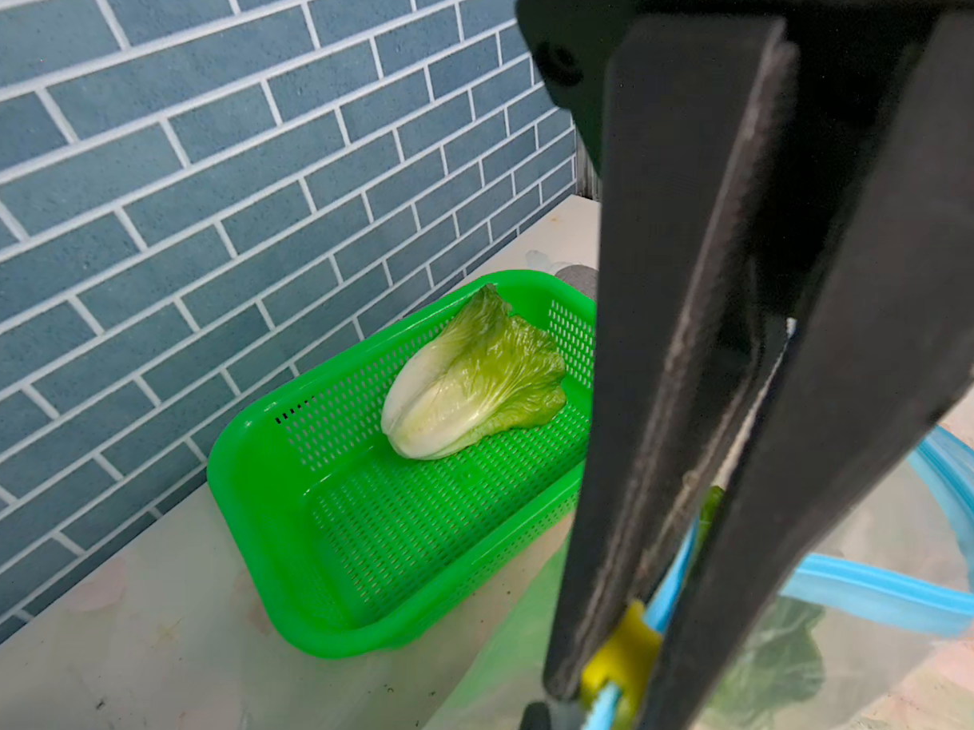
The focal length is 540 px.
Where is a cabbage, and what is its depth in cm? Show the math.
Pixel: (478, 383)
Opposite edges: (410, 458), (540, 330)
Span in the image = sqrt((540 - 410)**2 + (458 - 330)**2) = 182 px
Actual span ~ 16.6 cm
Distance from the camera = focal length * actual span / span in the image = 540 * 16.6 / 182 = 49.3 cm
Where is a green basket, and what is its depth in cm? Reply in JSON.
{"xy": [371, 537], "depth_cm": 49.8}
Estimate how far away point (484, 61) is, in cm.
65.7
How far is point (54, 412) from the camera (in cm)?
43.9
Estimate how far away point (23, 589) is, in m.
0.467
